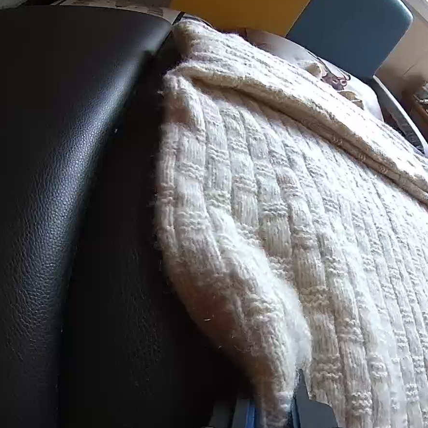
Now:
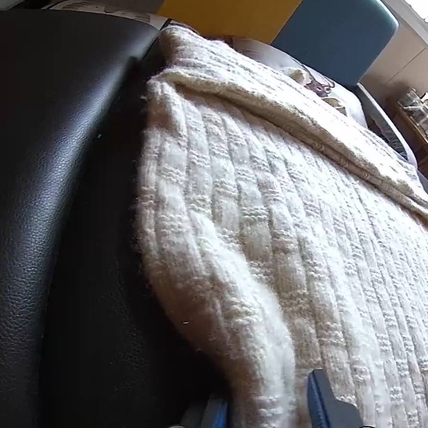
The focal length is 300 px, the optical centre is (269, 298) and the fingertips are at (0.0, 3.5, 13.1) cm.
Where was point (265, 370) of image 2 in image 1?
[287, 366]
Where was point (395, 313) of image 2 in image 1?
[412, 309]
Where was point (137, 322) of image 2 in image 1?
[157, 315]
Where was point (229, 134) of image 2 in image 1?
[247, 128]
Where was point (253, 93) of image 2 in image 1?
[270, 87]
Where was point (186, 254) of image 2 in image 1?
[206, 251]
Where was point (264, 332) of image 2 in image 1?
[285, 328]
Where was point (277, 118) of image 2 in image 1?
[295, 113]
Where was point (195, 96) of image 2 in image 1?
[212, 90]
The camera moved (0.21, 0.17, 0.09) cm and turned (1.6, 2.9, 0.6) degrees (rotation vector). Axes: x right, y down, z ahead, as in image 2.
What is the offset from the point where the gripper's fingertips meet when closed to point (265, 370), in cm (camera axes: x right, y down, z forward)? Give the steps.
In image 1: (287, 366)
Lens distortion: small
Without the rotation = (287, 366) rotated by (-1.6, -2.9, -0.6) degrees = (273, 375)
Parallax in x = 273 - 265 = 8 px, too small to triangulate
Estimated depth ≈ 10.9 cm
Right of the camera = (x - centre x) × depth / focal length = (265 - 269) × 10.9 / 300 = -0.1 cm
Down from the camera = (y - centre y) × depth / focal length = (370 - 298) × 10.9 / 300 = 2.6 cm
From the fingertips = (right, down, depth) - fingertips = (-0.1, 2.6, 10.9) - (0.0, 3.5, 13.1) = (-0.1, -0.9, -2.2) cm
If I closed now, would that point be between the fingertips? maybe
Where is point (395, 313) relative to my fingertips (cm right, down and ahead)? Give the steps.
In image 1: (412, 309)
Lens distortion: too large to triangulate
Estimated depth ≈ 20.5 cm
Right of the camera ≈ 9.2 cm
Down from the camera ≈ 1.1 cm
From the fingertips = (right, down, depth) - fingertips = (9.2, 1.1, 20.5) - (0.0, 3.5, 13.1) = (9.2, -2.4, 7.4) cm
If I closed now, would that point be between the fingertips? no
